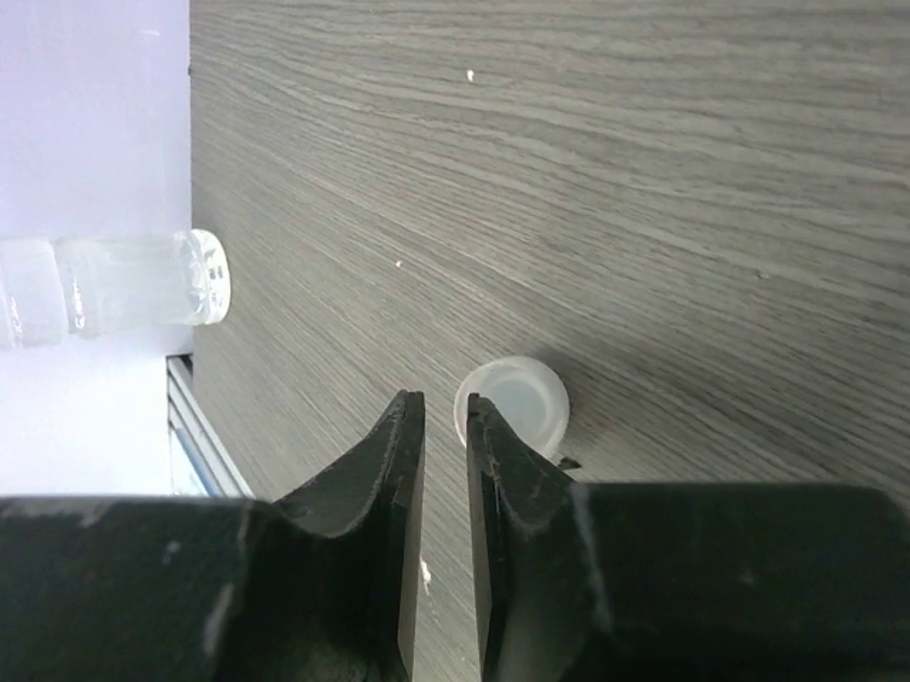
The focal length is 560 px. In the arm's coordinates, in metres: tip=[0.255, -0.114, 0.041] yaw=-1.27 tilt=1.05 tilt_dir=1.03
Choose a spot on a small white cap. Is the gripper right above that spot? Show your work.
Small white cap: pixel (522, 387)
Spot straight below the gripper: (505, 397)
Offset right in the image ≈ 0.004 m
Offset up in the image ≈ 0.004 m
Image right, in the arm's axes = (cos(yaw), sin(yaw)) = (cos(-1.27), sin(-1.27)) = (0.296, -0.955)
Image up, in the arm's axes = (-sin(yaw), cos(yaw)) = (0.955, 0.296)
Move = offset right * image right + offset up * image up = 0.004 * (0.296, -0.955) + 0.004 * (0.955, 0.296) = (0.005, -0.003) m
Goal = tip + move = (0.255, -0.114) + (0.005, -0.003) = (0.260, -0.117) m
Length of the move = sqrt(0.005^2 + (-0.003)^2) = 0.006 m
Lined up (within 0.02 m)? 0.006 < 0.02, so yes
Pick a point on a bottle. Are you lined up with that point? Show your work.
Bottle: pixel (90, 287)
Spot straight below the gripper: (505, 397)
Offset right in the image ≈ -0.262 m
Offset up in the image ≈ 0.022 m
Image right, in the arm's axes = (cos(yaw), sin(yaw)) = (cos(-1.27), sin(-1.27)) = (0.296, -0.955)
Image up, in the arm's axes = (-sin(yaw), cos(yaw)) = (0.955, 0.296)
Move = offset right * image right + offset up * image up = -0.262 * (0.296, -0.955) + 0.022 * (0.955, 0.296) = (-0.057, 0.257) m
Goal = tip + move = (0.255, -0.114) + (-0.057, 0.257) = (0.198, 0.143) m
Length of the move = sqrt((-0.057)^2 + 0.257^2) = 0.263 m
Lined up (within 0.02 m)? 0.263 >= 0.02, so no
